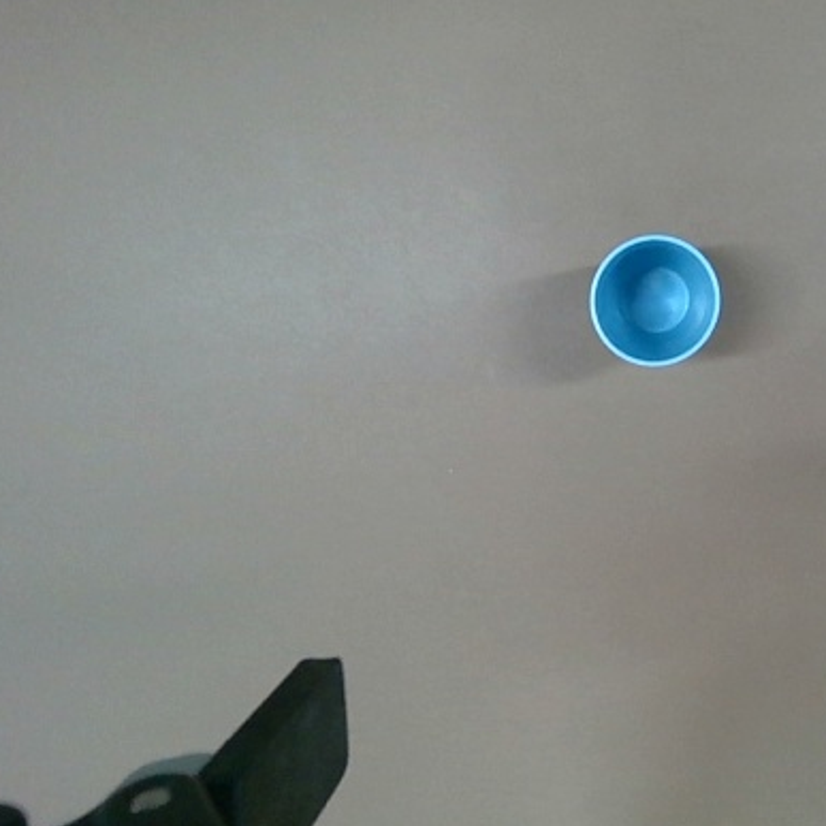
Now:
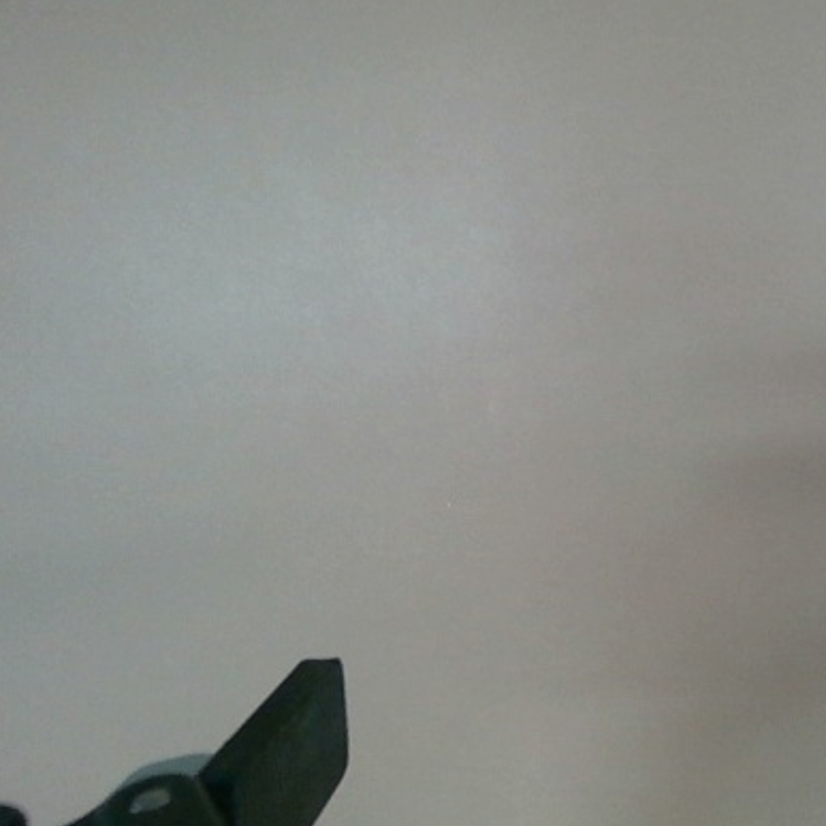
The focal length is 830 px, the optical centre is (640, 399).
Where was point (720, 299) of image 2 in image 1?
[715, 249]
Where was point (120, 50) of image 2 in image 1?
[100, 22]
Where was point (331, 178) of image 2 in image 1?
[318, 142]
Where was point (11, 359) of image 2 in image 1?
[7, 340]
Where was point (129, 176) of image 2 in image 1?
[115, 149]
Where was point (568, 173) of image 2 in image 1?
[556, 127]
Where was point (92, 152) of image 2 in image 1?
[77, 127]
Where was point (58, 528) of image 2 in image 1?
[61, 508]
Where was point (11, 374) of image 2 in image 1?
[7, 355]
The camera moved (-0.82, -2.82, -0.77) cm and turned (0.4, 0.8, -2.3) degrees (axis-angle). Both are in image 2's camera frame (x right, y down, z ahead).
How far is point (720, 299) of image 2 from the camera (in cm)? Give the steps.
Match in image 1: (715, 249)
Lens distortion: small
Corrected for the turn = (715, 249) rotated by (-0.4, -0.8, 2.3) degrees = (709, 258)
Disparity in y = 258 - 299 = -41 px
Pixels from centre = 258 - 399 = -141 px
Depth = (focal length · move down - pixels from centre · move ahead) / disparity = (830 · (-2.82) - (-141) · (-0.77)) / (-41) = (-2340.6 - 108.57) / (-41) = -2449.17 / (-41) = 59.7 cm
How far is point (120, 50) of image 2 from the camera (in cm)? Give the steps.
Match in image 1: (100, 22)
Lens distortion: small
Corrected for the turn = (100, 22) rotated by (-0.4, -0.8, 2.3) degrees = (101, 4)
Disparity in y = 4 - 50 = -46 px
Pixels from centre = 4 - 399 = -395 px
Depth = (focal length · move down - pixels from centre · move ahead) / disparity = (830 · (-2.82) - (-395) · (-0.77)) / (-46) = (-2340.6 - 304.15) / (-46) = -2644.75 / (-46) = 57.5 cm
